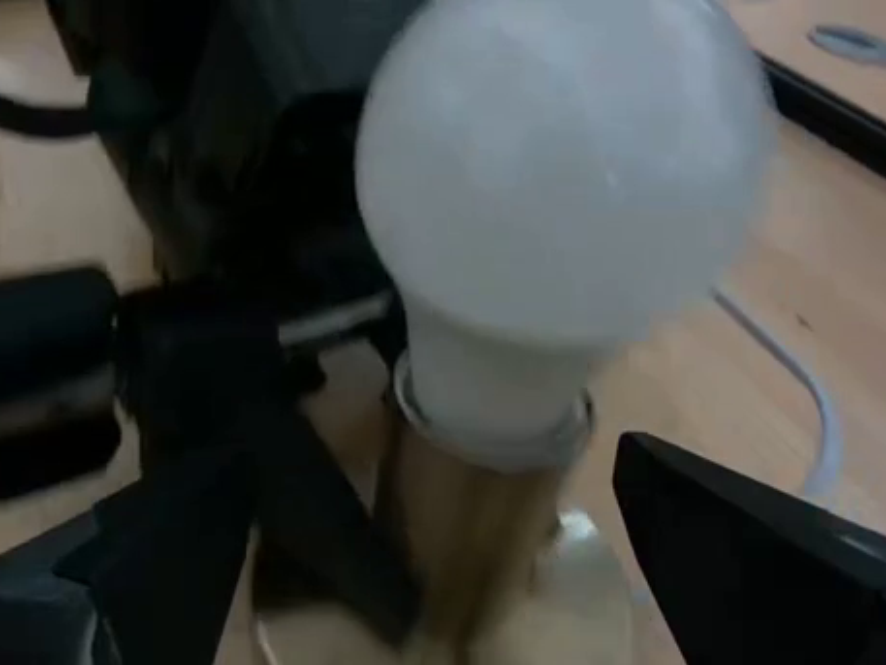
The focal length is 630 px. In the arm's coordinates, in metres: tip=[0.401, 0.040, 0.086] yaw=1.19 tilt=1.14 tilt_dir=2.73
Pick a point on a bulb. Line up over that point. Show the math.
Bulb: at (563, 175)
Spot straight below the gripper: (397, 634)
Offset right in the image ≈ 0.008 m
Offset up in the image ≈ 0.003 m
Image right, in the arm's axes = (cos(yaw), sin(yaw)) = (cos(1.19), sin(1.19)) = (0.372, 0.928)
Image up, in the arm's axes = (-sin(yaw), cos(yaw)) = (-0.928, 0.372)
Move = offset right * image right + offset up * image up = 0.008 * (0.372, 0.928) + 0.003 * (-0.928, 0.372) = (0.000, 0.009) m
Goal = tip + move = (0.401, 0.040) + (0.000, 0.009) = (0.401, 0.049) m
Length of the move = sqrt(0.000^2 + 0.009^2) = 0.009 m
Lined up before moving (within 0.02 m)? 0.009 < 0.02, so yes
